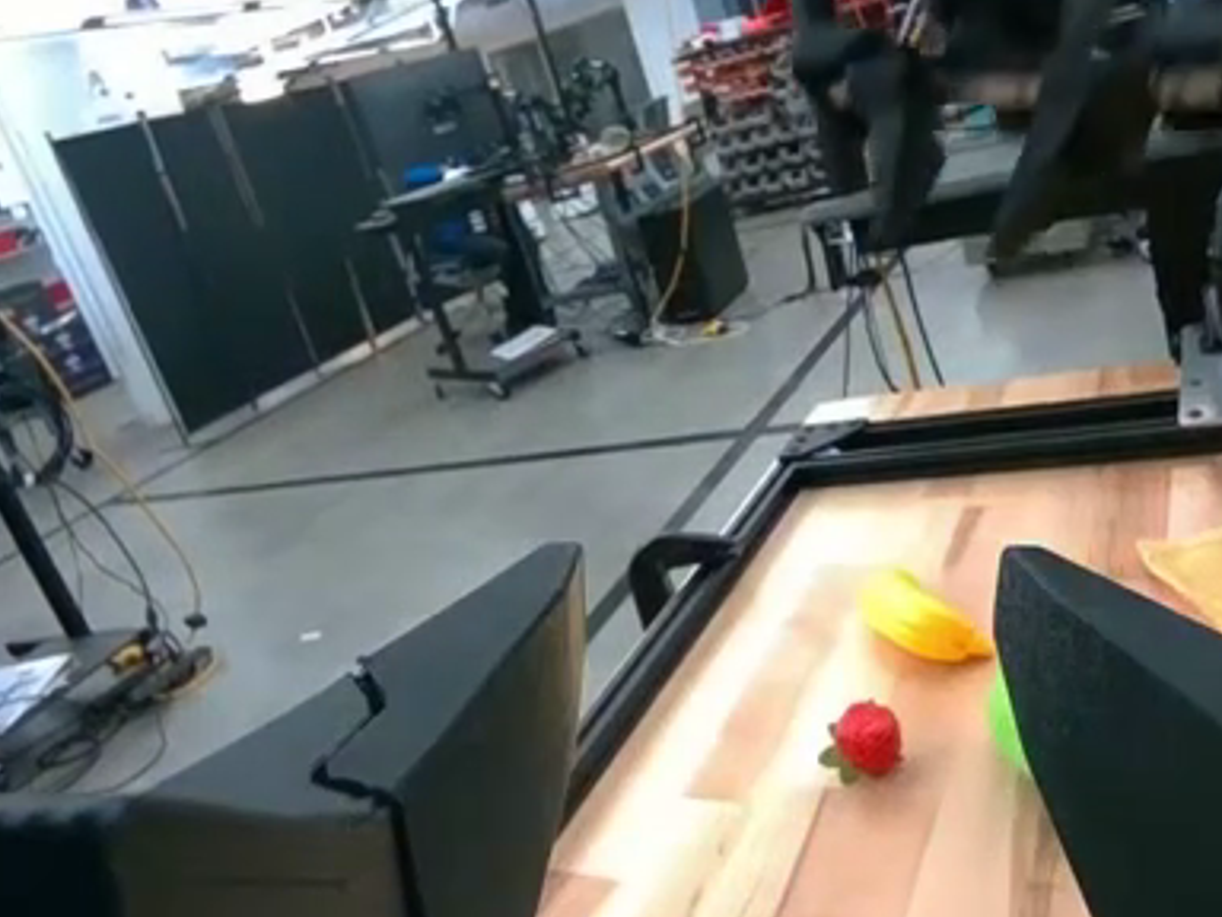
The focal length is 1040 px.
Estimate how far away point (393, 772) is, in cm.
6.0
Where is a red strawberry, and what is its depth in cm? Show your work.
Position in the image: (863, 753)
Edge pixels: (837, 773), (893, 716)
Size in the image = √((893 − 837)² + (773 − 716)²) = 80 px
Real size ≈ 3.8 cm
Distance from the camera = focal length × real size ÷ size in the image = 1040 × 3.8 ÷ 80 = 49.4 cm
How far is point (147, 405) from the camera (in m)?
5.030
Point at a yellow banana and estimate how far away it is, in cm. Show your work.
Position in the image: (905, 616)
Edge pixels: (866, 582), (963, 658)
Size in the image = √((963 − 866)² + (658 − 582)²) = 123 px
Real size ≈ 6.9 cm
Distance from the camera = focal length × real size ÷ size in the image = 1040 × 6.9 ÷ 123 = 58.3 cm
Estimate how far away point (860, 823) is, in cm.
48.1
